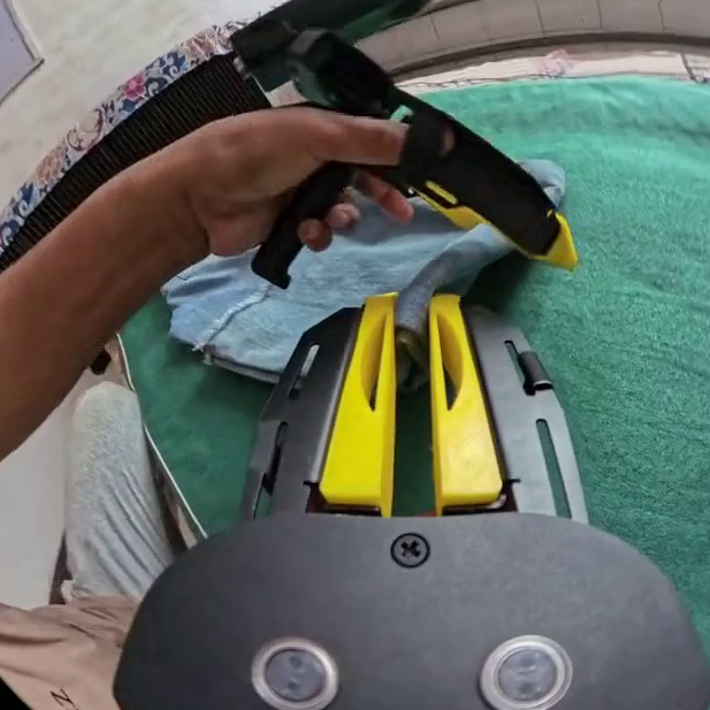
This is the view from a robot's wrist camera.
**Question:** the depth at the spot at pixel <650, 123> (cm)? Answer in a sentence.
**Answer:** The depth of the spot at pixel <650, 123> is 21.6 cm.

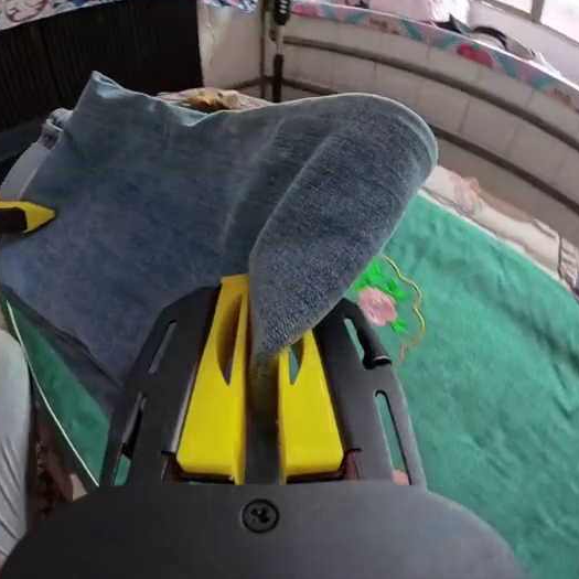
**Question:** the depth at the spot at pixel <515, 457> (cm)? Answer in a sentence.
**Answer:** The depth of the spot at pixel <515, 457> is 34.2 cm.

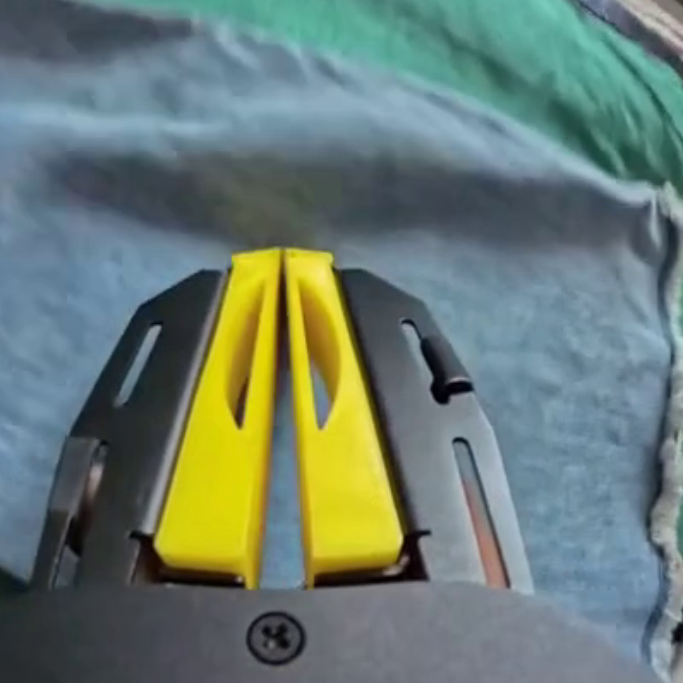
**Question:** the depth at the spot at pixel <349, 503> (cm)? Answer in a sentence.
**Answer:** The depth of the spot at pixel <349, 503> is 7.0 cm.

